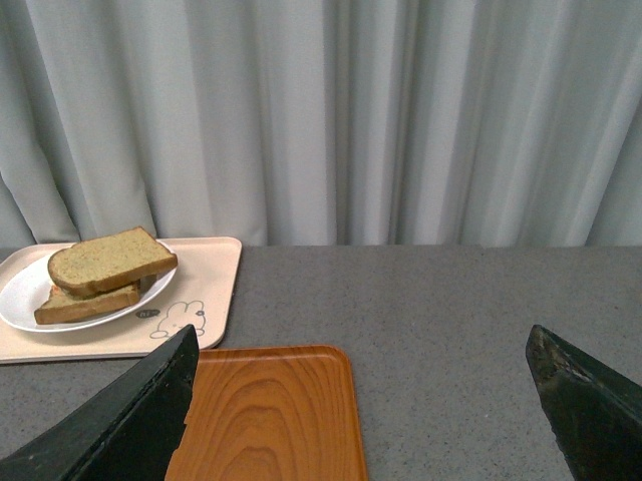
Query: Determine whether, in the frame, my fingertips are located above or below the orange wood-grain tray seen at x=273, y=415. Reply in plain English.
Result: In the frame, the fingertips are above the orange wood-grain tray seen at x=273, y=415.
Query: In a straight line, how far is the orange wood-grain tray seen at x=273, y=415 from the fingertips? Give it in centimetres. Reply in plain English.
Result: Distance from the claw tips to the orange wood-grain tray seen at x=273, y=415 is estimated at 34.3 centimeters.
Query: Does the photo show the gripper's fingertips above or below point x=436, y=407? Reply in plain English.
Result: In the photo, the gripper's fingertips are above point x=436, y=407.
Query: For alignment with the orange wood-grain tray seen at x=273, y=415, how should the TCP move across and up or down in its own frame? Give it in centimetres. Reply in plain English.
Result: To line the gripper up with the orange wood-grain tray seen at x=273, y=415 in its own frame, it should move 5.7 centimeters to the left and 28.2 centimeters down.
